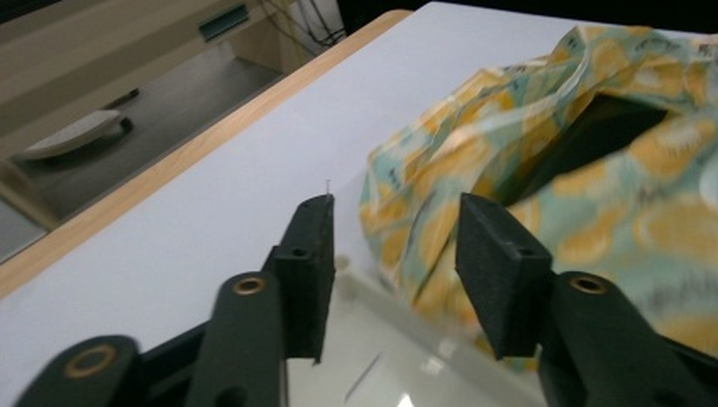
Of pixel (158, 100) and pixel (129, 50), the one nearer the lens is pixel (129, 50).
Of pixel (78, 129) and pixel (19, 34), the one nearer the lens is pixel (19, 34).
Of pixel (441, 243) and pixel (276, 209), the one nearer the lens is pixel (441, 243).
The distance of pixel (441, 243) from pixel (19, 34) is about 53.3 inches.
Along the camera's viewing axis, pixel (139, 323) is 11.2 inches out.
